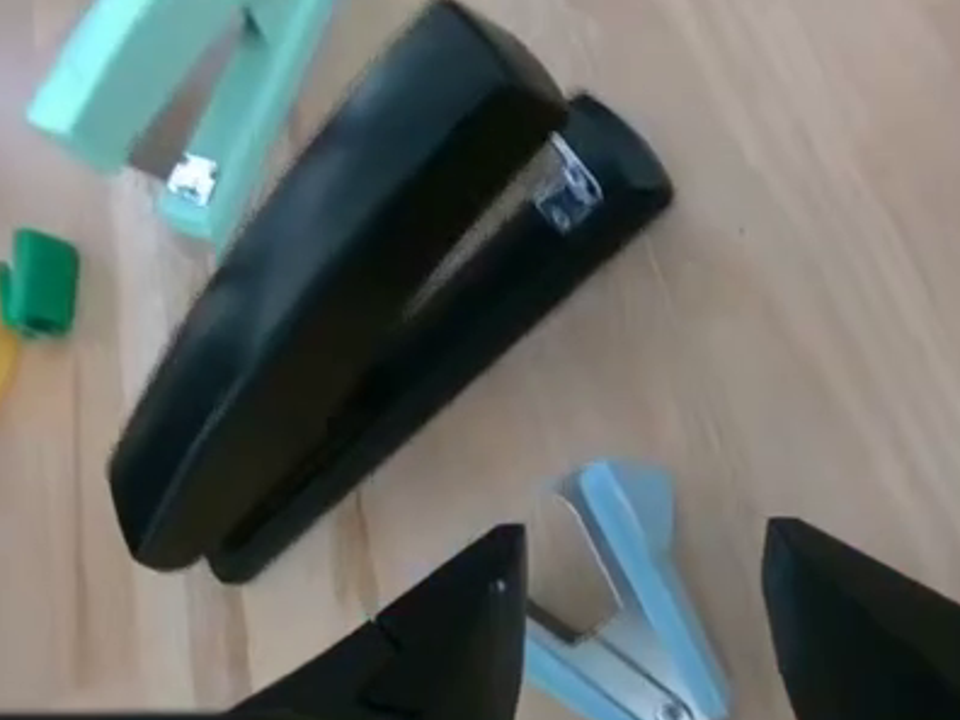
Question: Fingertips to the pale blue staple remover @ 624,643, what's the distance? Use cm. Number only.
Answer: 4.2

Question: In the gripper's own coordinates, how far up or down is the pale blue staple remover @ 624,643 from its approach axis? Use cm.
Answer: down 3.4

